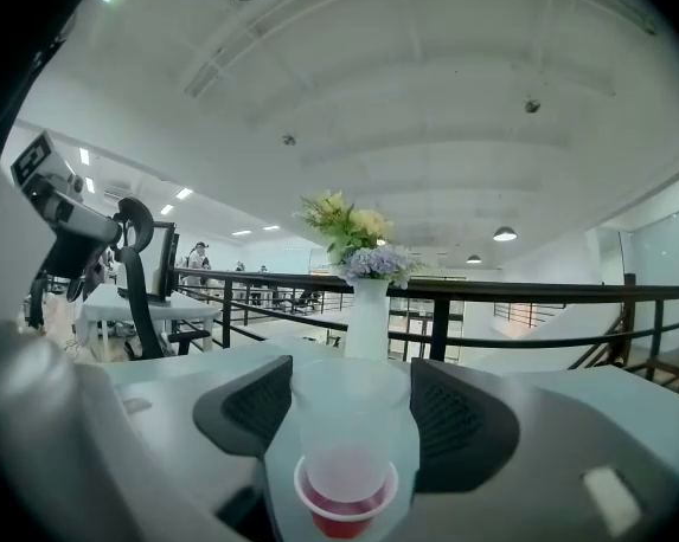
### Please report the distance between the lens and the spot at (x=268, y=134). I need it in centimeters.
270.0

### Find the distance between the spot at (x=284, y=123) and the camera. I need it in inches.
98.1

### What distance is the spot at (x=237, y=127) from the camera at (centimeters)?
229.8

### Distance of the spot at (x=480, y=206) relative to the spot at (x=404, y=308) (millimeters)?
4707

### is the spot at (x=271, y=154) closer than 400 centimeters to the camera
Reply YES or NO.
YES.

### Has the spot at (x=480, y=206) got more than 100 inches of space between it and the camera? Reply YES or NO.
YES.

